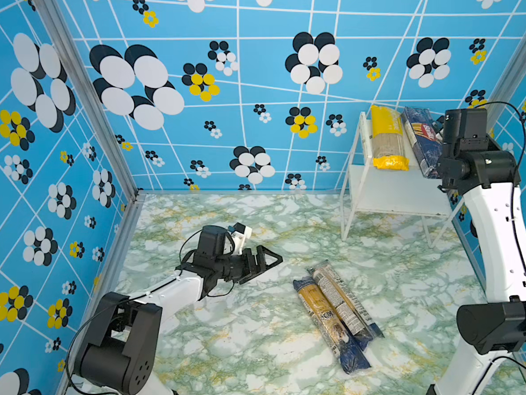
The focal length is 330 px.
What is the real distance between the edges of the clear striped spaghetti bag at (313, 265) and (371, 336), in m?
0.251
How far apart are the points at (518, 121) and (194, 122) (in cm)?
94.2
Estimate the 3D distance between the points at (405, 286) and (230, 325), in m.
0.529
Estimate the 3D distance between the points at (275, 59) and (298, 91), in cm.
11.3
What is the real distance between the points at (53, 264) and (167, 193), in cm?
47.4
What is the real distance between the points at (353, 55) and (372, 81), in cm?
10.0
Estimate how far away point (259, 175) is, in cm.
121.6
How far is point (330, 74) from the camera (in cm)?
92.4
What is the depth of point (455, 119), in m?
0.574
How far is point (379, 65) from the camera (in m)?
0.910
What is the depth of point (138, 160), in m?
1.153
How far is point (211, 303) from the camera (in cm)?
95.3
